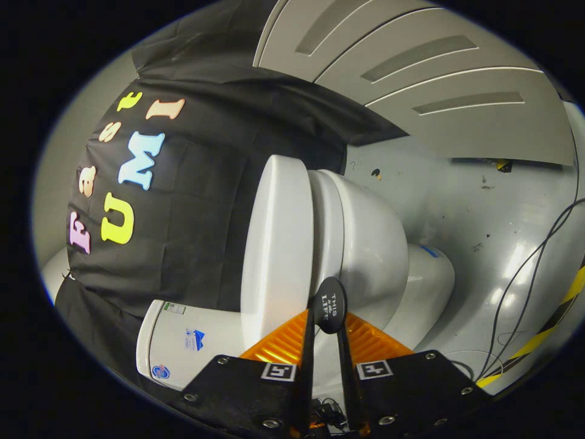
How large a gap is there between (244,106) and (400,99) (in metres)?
0.963

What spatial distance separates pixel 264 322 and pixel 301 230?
9.2cm

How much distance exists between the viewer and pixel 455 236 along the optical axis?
1.054 ft

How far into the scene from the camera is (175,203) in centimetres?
98.8

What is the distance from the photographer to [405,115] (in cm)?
26.6

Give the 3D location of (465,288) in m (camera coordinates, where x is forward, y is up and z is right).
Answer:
(0.256, -0.164, 0.345)

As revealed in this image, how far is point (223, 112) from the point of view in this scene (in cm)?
90.4

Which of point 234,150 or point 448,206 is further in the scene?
point 234,150

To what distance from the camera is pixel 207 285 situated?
116.2cm

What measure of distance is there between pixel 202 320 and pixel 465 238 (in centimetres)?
71.6

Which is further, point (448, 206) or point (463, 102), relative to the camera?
point (448, 206)

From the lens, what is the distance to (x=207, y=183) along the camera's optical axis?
3.323ft

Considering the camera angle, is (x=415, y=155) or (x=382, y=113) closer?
(x=382, y=113)

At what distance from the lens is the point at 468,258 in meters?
0.273

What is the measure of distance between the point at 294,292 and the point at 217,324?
46.6 cm

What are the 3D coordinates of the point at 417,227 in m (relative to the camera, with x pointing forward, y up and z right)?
(0.435, -0.024, 0.322)

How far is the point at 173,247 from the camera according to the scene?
1.040 m

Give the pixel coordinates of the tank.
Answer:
[186, 344]

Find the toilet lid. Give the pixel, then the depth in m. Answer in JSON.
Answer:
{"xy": [275, 244], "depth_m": 0.147}
